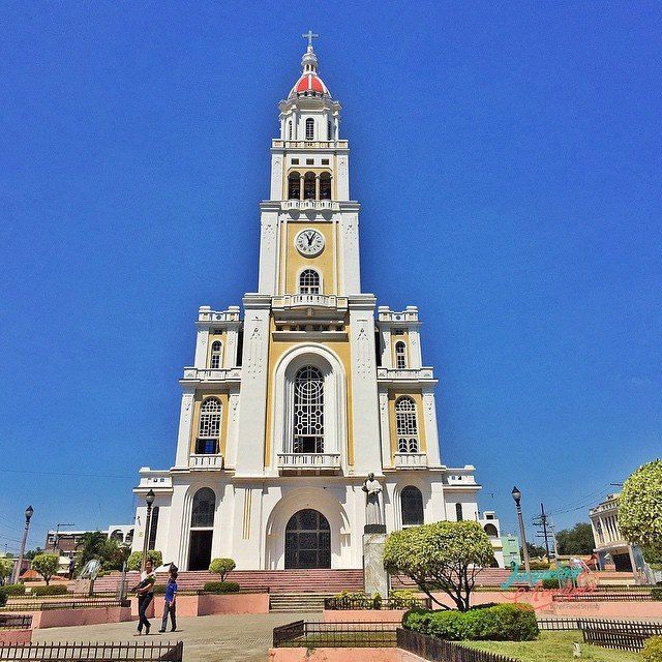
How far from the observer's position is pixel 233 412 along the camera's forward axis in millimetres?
34594

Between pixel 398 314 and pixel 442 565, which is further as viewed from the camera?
pixel 398 314

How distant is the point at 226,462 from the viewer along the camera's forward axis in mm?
33219

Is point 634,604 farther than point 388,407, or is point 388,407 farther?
point 388,407

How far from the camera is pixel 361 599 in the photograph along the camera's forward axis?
56.0ft

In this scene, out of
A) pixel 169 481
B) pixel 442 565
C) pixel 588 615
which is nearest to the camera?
pixel 442 565

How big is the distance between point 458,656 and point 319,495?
80.9 feet

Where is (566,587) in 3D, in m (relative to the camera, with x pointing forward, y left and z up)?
(24.28, -10.39, -11.30)

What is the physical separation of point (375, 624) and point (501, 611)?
373 centimetres

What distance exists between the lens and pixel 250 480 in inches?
1246

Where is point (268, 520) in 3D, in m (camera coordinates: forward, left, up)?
(31.36, 3.57, -10.82)

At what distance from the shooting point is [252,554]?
1192 inches

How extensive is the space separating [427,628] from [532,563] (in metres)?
32.3

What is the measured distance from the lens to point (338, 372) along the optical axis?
3500 cm

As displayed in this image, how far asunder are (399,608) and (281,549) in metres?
17.0

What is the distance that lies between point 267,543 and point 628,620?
1966 cm

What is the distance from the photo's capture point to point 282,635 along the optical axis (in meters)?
11.3

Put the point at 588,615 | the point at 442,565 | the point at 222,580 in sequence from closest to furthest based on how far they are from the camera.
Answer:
the point at 442,565, the point at 588,615, the point at 222,580

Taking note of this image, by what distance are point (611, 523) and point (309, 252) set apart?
5520cm

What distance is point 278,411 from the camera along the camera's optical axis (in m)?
33.8

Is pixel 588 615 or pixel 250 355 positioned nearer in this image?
pixel 588 615

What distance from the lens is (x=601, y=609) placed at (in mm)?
18234

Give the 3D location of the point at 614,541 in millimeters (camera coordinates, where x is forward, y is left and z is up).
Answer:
(66375, -34266, -25403)
